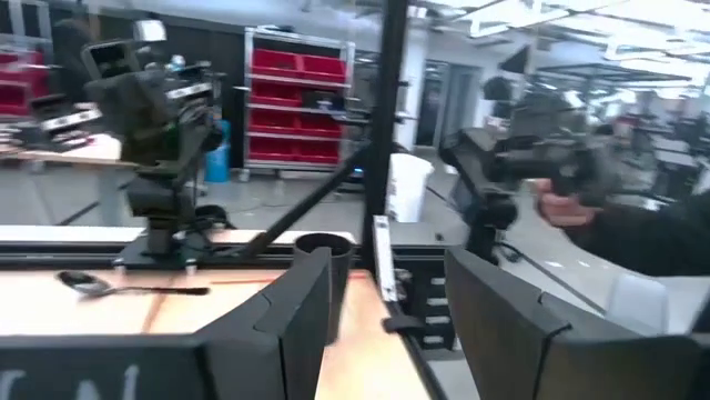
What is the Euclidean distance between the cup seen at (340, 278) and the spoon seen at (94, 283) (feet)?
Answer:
1.2 feet
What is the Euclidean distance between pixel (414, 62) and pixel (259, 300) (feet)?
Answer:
15.3 feet
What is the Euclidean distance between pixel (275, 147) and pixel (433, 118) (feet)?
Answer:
6.4 feet
